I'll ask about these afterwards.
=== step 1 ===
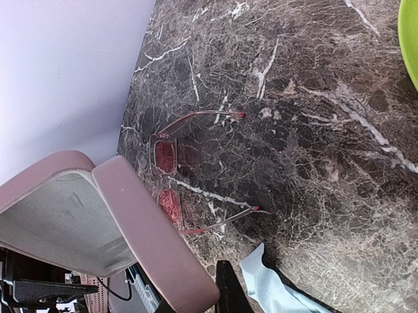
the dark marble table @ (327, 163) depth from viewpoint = 160 millimeters.
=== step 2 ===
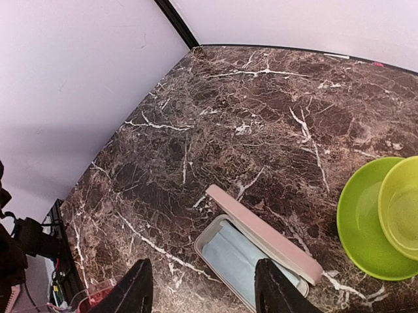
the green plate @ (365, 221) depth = 211 millimeters.
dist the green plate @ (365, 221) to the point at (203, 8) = 657 millimeters.
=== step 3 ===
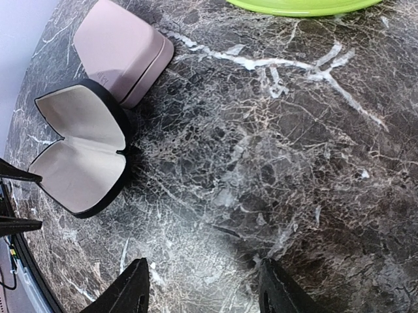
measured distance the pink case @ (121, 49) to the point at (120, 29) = 26 millimeters.
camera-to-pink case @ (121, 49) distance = 152 millimeters.
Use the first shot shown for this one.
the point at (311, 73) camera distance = 174 millimeters.
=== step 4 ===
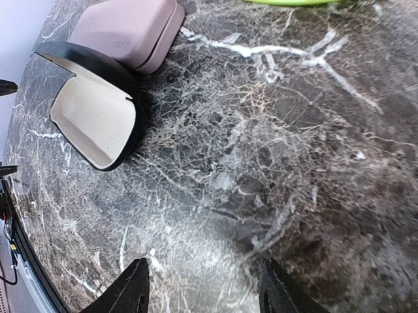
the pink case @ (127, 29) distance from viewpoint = 150 millimeters.
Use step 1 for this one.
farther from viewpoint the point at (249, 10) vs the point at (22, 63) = The point at (22, 63).
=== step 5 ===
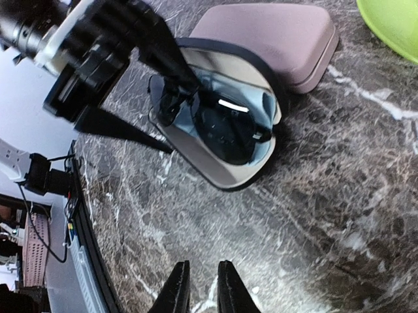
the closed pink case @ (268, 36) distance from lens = 151 millimeters.
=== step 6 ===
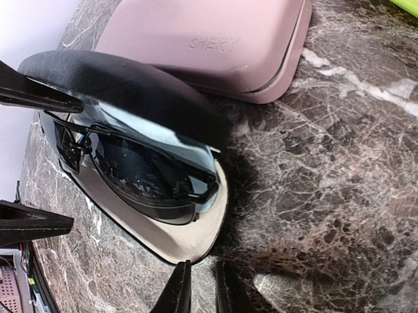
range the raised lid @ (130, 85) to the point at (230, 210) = 69 millimeters.
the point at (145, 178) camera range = 96 millimeters.
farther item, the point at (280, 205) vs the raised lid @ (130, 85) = The point at (280, 205).
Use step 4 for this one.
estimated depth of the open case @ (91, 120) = 196 millimeters.
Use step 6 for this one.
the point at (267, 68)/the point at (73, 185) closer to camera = The point at (267, 68).
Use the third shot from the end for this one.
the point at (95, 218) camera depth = 190 millimeters.
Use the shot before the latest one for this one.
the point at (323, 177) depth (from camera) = 129 millimeters.
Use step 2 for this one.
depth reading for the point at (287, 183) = 299 millimeters.
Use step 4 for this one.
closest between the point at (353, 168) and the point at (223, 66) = The point at (353, 168).
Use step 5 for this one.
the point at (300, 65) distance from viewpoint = 129 millimeters.
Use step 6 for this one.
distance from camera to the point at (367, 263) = 62 millimeters.
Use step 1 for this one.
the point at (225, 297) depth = 64 millimeters.
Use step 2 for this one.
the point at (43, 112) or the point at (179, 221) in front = The point at (179, 221).
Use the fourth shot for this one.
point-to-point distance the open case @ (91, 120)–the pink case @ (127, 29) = 93 millimeters.
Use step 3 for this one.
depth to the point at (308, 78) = 111 millimeters.
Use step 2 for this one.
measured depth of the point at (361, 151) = 260 millimeters.
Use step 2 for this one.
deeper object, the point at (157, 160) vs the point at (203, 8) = The point at (203, 8).
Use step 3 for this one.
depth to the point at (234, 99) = 133 millimeters.
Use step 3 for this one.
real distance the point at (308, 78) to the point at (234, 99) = 47 millimeters.
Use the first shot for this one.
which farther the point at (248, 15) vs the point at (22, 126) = The point at (22, 126).
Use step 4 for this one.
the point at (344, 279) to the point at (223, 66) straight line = 146 millimeters.
